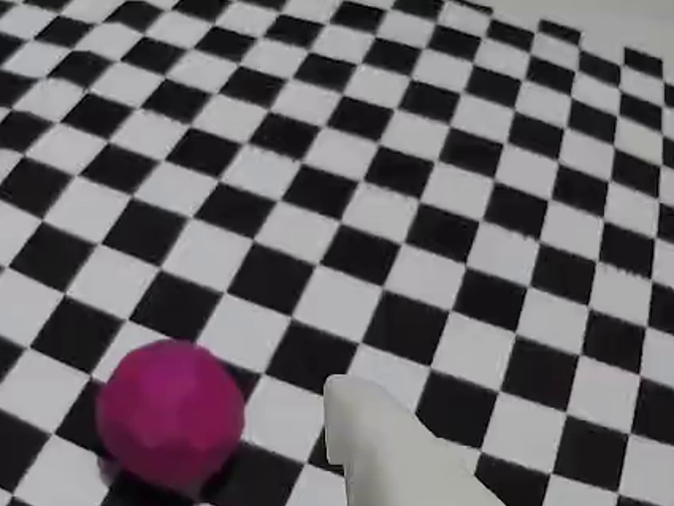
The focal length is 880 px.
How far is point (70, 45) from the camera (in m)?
0.32
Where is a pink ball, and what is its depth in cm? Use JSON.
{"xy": [168, 414], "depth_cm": 18.2}
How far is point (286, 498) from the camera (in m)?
0.20
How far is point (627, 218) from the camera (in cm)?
26.8
